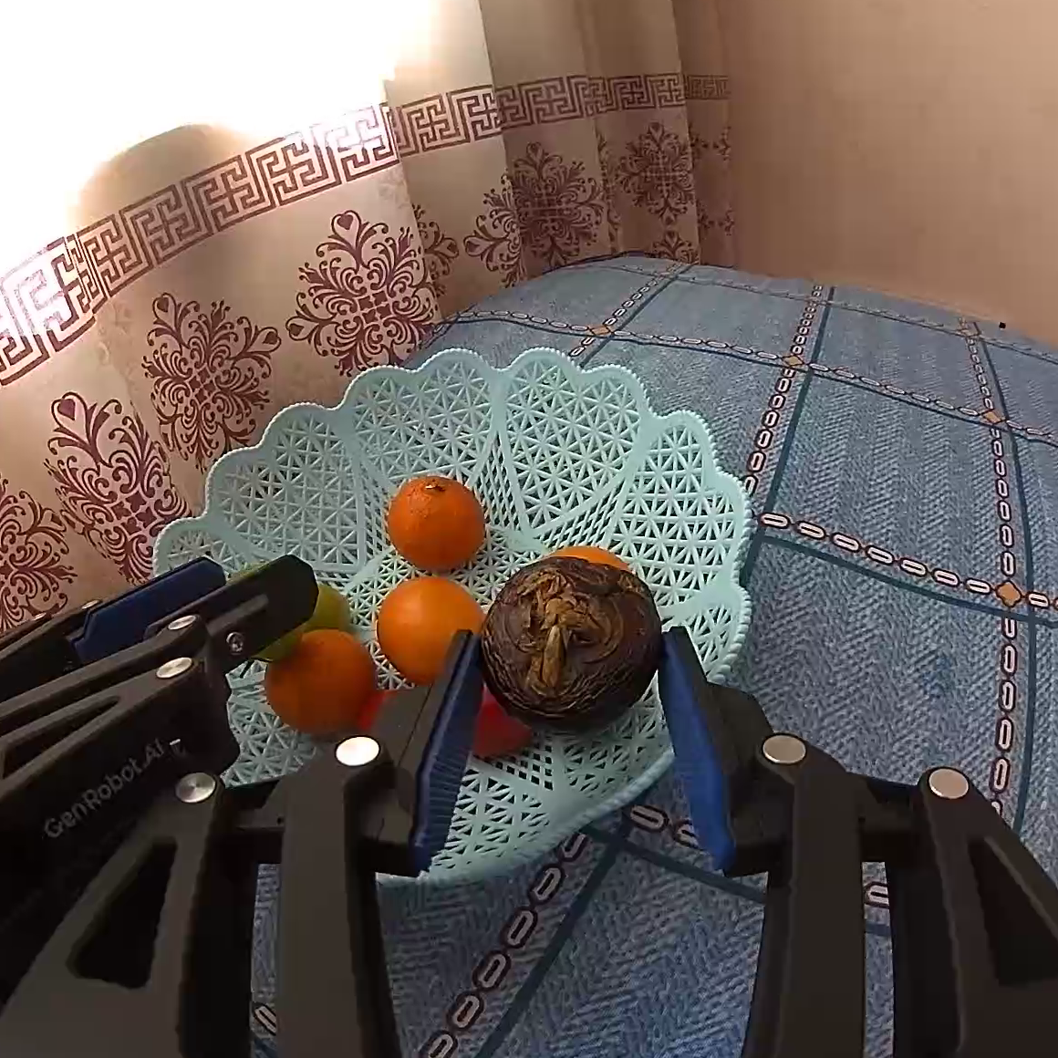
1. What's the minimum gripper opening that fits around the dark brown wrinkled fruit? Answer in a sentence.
Edge to edge, the dark brown wrinkled fruit spans 0.037 meters.
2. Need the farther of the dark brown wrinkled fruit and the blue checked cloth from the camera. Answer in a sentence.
Of the dark brown wrinkled fruit and the blue checked cloth, the more distant from the viewpoint is the blue checked cloth.
